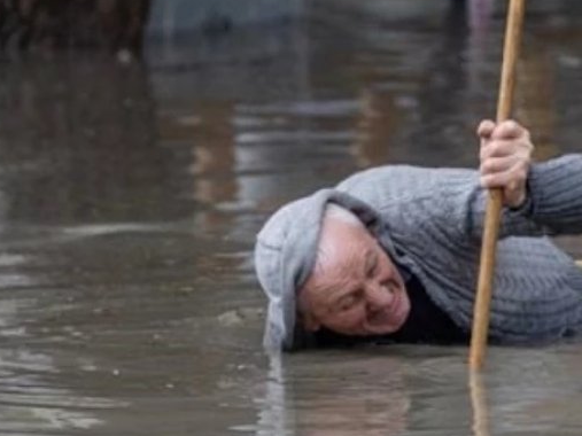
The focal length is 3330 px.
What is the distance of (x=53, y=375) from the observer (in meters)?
7.90

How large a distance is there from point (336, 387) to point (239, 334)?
2.88 ft

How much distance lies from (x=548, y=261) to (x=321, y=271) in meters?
0.85

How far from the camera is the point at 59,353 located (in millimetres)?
8220

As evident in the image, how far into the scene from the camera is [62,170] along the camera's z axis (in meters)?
12.1

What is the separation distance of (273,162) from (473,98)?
214cm

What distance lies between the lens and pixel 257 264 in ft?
25.9

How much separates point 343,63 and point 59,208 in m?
4.74

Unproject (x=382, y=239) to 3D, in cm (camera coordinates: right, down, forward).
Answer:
(22, 5, 795)

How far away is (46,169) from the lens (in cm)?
1210

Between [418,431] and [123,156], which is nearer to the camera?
[418,431]

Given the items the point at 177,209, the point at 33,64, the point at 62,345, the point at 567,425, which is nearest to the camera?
the point at 567,425

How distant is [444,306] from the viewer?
8090 mm

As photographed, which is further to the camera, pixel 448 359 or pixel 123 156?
pixel 123 156

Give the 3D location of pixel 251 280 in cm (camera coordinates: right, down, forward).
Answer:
(-11, 18, 939)

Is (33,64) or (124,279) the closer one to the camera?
(124,279)

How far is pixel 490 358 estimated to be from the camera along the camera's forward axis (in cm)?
797

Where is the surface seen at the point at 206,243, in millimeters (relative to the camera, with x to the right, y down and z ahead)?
(-258, 79, 10137)

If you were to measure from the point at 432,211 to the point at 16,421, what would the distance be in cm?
126

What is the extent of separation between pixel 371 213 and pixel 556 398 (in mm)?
769

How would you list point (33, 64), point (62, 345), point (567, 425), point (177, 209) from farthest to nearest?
point (33, 64) → point (177, 209) → point (62, 345) → point (567, 425)

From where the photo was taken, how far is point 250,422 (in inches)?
284

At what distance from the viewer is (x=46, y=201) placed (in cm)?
1125
